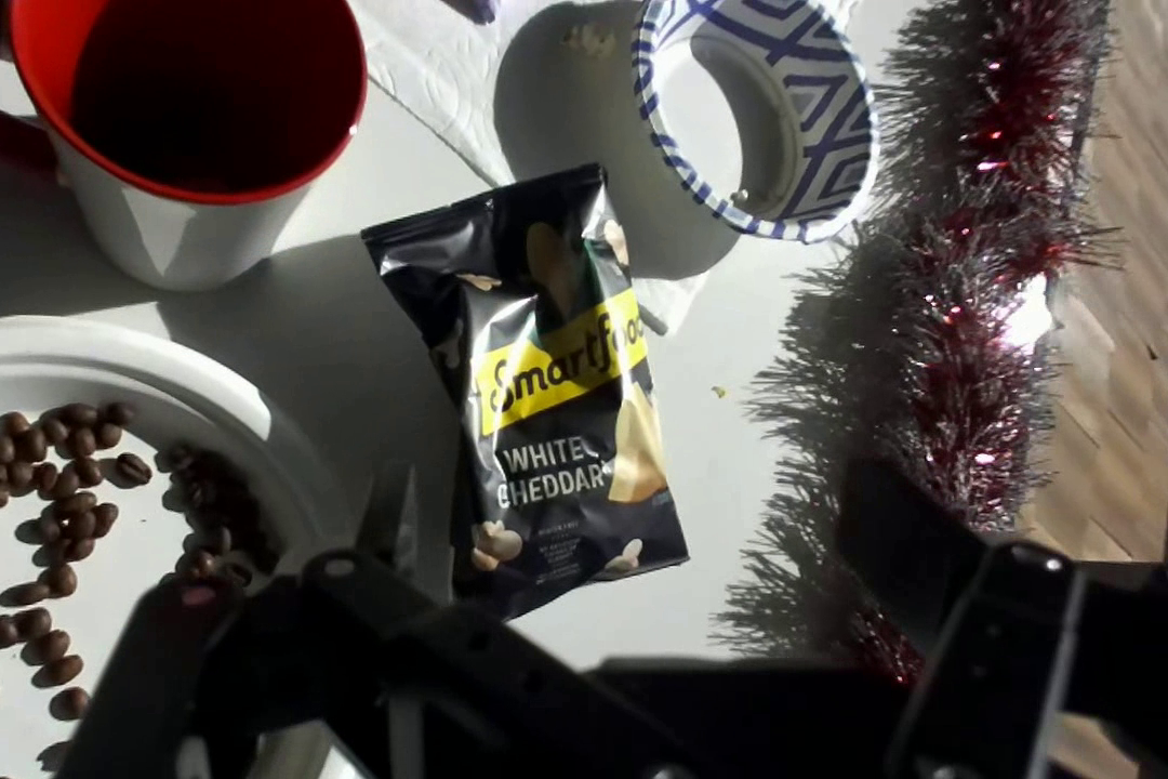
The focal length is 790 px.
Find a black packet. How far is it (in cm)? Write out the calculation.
Pixel: (541, 394)
Opposite edges: (482, 194), (584, 584)
Size in the image = √((584 - 482)² + (584 - 194)²) = 403 px
Physical size ≈ 15.3 cm
Distance = focal length × physical size / size in the image = 790 × 15.3 / 403 = 30.0 cm
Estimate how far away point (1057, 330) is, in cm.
42.6
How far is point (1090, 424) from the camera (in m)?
0.461
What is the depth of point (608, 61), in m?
0.391
